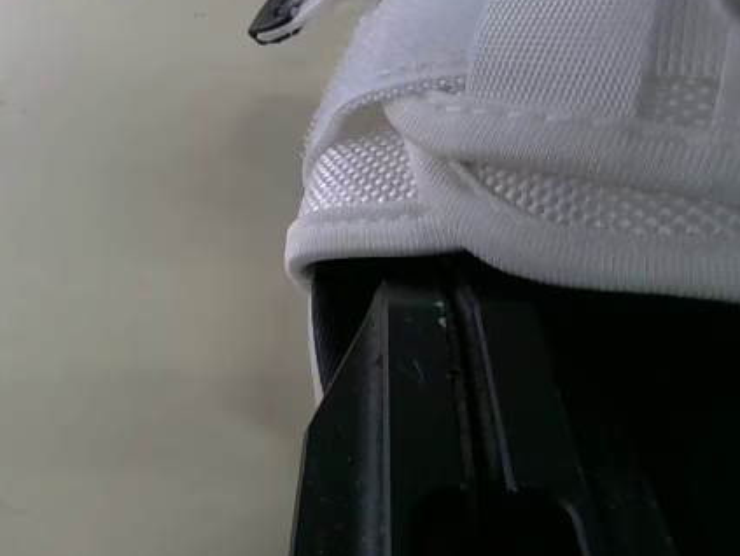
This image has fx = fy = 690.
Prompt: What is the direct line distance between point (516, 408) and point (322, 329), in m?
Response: 0.039m

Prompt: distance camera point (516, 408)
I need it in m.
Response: 0.061m

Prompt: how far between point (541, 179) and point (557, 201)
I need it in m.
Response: 0.003m

